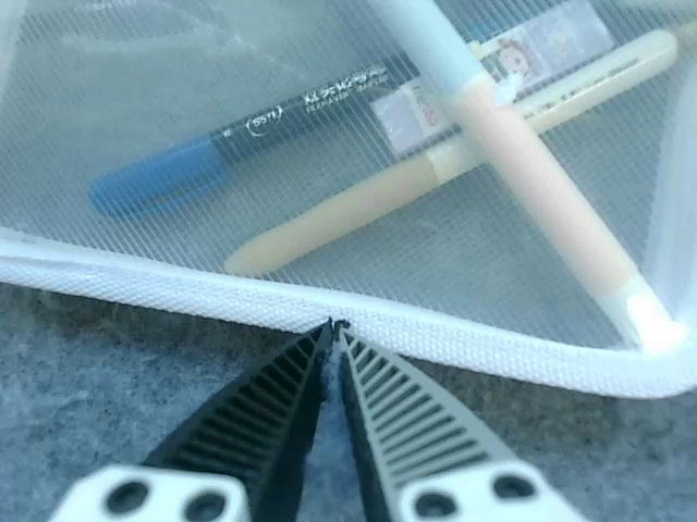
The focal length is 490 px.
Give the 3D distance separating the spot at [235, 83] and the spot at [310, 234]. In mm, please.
54

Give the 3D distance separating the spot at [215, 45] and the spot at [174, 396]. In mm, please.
108

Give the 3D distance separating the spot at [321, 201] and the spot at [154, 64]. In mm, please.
71

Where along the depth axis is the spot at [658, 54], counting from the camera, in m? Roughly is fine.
0.14

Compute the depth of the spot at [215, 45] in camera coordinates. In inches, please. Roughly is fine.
6

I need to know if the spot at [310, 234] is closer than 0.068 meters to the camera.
Nope.

